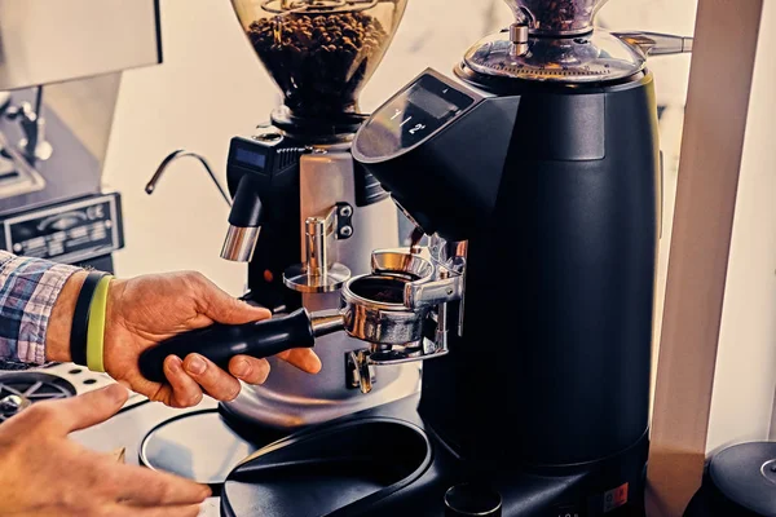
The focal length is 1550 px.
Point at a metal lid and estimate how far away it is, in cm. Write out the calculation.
Location: (555, 57)
Opposite edges: (464, 56), (646, 60)
Size in pixels = √((646 - 464)² + (60 - 56)²) = 182 px
Real size ≈ 14.2 cm
Depth = focal length × real size / size in pixels = 1550 × 14.2 / 182 = 120.9 cm
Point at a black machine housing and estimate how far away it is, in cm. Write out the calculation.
Location: (521, 308)
Opposite edges: (440, 513), (580, 87)
Size in pixels = √((580 - 440)² + (513 - 87)²) = 448 px
Real size ≈ 35.4 cm
Depth = focal length × real size / size in pixels = 1550 × 35.4 / 448 = 122.5 cm
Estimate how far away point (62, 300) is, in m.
1.403
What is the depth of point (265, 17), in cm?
151.2
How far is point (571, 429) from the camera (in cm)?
125.5
